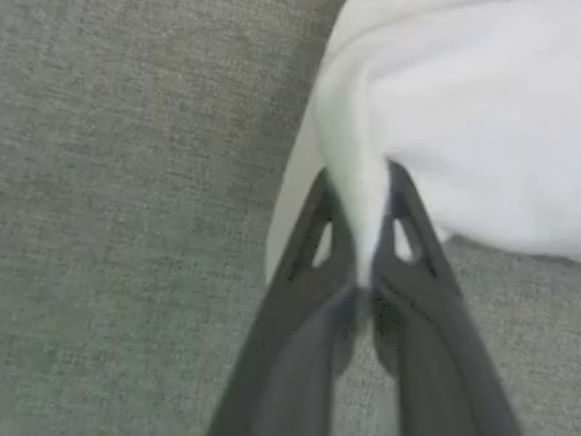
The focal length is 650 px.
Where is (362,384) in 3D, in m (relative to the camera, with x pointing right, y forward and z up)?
(0.017, 0.159, -0.039)

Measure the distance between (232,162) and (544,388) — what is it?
10.6 centimetres

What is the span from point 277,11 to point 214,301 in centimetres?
6.7

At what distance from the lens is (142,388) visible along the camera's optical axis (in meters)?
0.140

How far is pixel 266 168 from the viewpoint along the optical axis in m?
0.147

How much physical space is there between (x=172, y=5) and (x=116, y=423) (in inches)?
3.44

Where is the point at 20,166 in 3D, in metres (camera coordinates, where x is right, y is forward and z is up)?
(-0.052, 0.128, 0.010)

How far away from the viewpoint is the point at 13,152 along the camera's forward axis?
0.128 meters

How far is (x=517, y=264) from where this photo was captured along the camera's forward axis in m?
0.173

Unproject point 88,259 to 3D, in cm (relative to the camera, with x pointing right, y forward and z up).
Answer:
(-4.0, 13.4, -0.8)

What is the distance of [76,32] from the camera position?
0.131 metres

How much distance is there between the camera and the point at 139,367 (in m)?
0.139

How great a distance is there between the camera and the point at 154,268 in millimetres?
138

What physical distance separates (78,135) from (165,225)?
0.025 metres

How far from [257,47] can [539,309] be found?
0.103 metres

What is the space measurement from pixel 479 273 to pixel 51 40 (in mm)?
115

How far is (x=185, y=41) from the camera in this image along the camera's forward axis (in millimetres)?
139

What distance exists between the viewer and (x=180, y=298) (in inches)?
5.55
